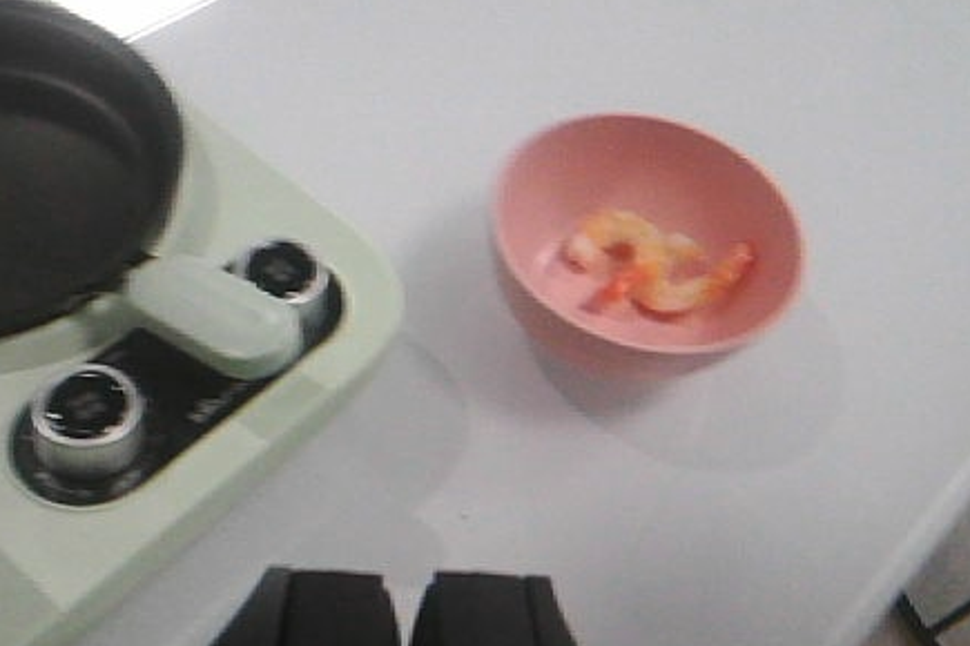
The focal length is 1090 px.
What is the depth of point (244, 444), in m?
0.373
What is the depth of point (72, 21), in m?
0.449
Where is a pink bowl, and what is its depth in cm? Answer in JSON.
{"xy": [654, 168], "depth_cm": 50.7}
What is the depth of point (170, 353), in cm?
38.7
